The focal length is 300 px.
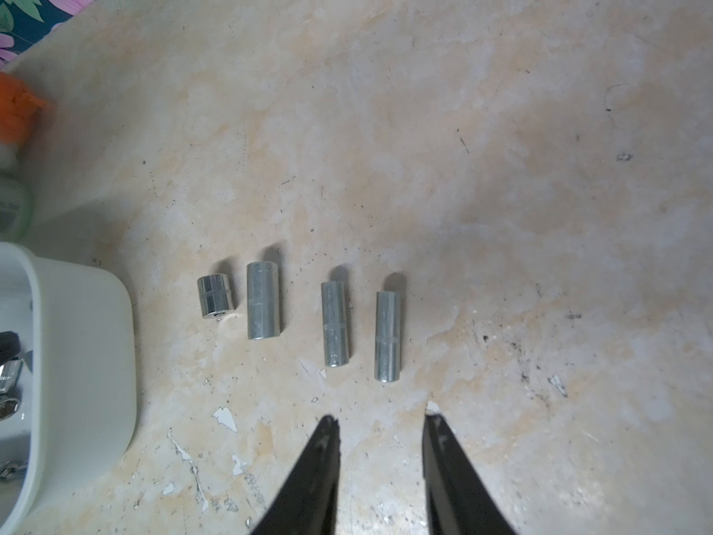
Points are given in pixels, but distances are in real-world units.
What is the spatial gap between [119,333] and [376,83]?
0.248m

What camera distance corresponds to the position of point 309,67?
9.04 inches

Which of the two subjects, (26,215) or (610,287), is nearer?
(610,287)

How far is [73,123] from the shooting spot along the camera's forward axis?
308 millimetres

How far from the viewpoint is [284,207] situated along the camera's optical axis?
22.0 cm

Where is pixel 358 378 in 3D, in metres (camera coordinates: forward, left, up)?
(0.189, -0.002, -0.064)

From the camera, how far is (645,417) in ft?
0.466

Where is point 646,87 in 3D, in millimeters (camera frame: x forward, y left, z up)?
(158, -163, 95)

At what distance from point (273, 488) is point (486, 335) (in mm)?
161

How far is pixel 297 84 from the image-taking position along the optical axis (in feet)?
0.757

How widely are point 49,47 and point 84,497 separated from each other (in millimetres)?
420

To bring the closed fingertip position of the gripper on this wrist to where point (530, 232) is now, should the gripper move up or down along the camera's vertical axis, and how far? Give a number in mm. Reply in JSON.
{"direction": "up", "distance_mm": 68}

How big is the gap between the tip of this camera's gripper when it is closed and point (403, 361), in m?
0.089

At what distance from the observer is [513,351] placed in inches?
6.45

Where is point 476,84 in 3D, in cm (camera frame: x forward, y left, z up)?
(18.9, -7.8, 11.1)

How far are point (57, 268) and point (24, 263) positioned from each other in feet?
0.047

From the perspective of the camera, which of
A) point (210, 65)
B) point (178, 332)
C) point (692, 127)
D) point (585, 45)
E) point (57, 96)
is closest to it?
point (692, 127)

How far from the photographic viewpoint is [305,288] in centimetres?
20.7

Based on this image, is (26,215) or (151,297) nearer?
(151,297)

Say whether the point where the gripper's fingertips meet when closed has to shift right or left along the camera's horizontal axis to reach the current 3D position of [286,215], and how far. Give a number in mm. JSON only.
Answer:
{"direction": "left", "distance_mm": 55}

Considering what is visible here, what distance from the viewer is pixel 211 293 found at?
20.8 cm

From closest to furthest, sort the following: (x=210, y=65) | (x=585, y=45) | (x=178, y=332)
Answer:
(x=585, y=45)
(x=178, y=332)
(x=210, y=65)

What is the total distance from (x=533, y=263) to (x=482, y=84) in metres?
0.111

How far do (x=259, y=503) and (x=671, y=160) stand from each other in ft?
1.001

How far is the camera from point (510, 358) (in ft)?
0.537

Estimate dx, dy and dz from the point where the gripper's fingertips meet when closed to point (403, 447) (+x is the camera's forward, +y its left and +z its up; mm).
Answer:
(80, -22, -49)

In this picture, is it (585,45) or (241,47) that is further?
(241,47)
